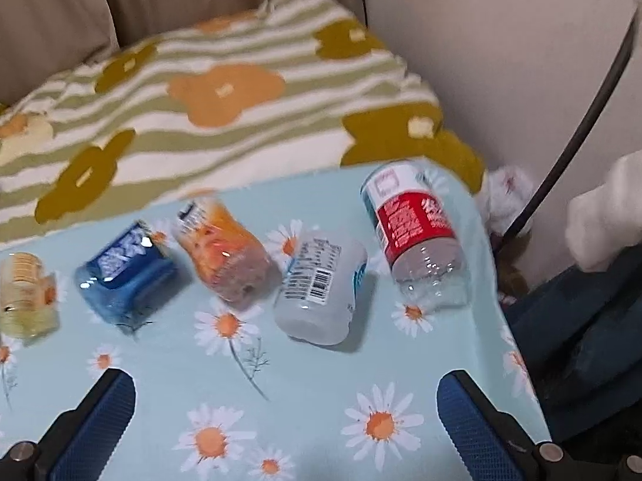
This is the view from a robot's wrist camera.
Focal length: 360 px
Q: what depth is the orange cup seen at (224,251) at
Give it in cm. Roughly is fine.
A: 28
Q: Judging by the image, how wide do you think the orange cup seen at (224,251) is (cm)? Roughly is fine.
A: 6
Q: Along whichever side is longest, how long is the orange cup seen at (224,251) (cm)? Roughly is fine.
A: 10
